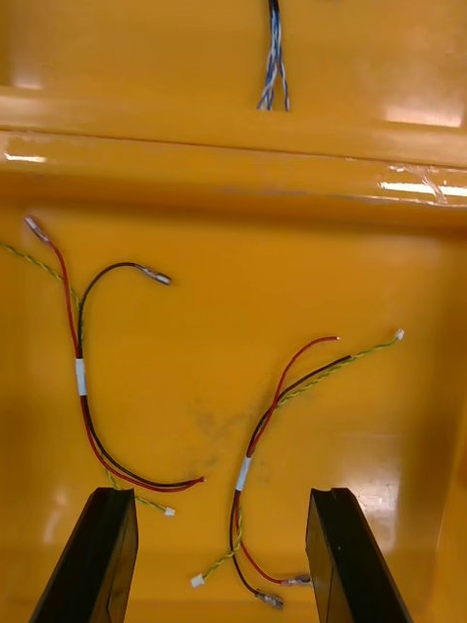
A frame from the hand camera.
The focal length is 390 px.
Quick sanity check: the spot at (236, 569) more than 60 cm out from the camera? no
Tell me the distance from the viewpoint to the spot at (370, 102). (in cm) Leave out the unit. 21.4
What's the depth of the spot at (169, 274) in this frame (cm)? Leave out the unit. 22.4
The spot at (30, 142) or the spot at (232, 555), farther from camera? spot at (232, 555)
